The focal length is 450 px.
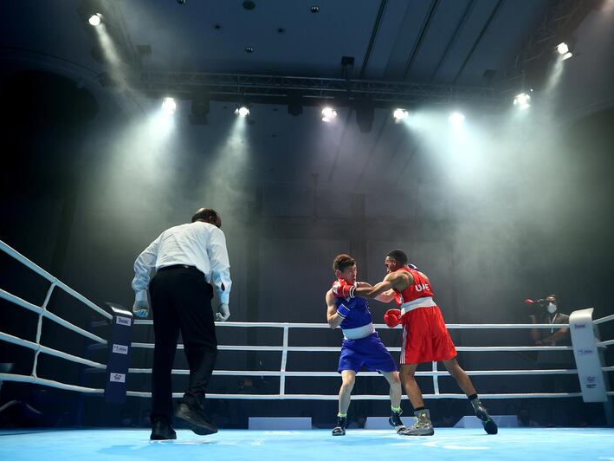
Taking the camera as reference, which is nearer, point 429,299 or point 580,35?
point 429,299

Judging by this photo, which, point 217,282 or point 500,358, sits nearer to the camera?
point 217,282

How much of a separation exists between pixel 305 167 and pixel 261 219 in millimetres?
1654

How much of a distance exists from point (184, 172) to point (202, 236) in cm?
715

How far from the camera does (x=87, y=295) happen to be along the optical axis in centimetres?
895

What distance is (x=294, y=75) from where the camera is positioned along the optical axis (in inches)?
267

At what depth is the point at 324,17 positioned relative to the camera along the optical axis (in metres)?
5.63

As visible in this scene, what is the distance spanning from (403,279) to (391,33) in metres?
4.10

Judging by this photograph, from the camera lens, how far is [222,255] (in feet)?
8.14

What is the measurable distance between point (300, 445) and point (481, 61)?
20.2ft

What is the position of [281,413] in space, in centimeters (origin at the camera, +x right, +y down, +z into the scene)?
(-50, 367, 901)

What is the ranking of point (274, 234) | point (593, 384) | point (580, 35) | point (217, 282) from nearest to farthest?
1. point (217, 282)
2. point (593, 384)
3. point (580, 35)
4. point (274, 234)

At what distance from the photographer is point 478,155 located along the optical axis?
27.9 ft

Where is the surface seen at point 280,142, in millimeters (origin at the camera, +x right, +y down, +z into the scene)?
(-507, -1659, 8476)

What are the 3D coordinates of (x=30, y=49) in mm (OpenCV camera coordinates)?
(-3903, -2551, 6340)

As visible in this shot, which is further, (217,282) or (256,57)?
(256,57)

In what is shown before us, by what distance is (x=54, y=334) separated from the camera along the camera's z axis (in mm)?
8394

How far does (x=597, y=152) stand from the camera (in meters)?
7.78

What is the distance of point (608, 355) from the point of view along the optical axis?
6.95 metres

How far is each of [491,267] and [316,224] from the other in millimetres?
4129

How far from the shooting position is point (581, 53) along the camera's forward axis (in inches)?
249

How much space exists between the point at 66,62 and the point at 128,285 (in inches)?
179

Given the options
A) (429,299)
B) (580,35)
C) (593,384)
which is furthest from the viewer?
(580,35)
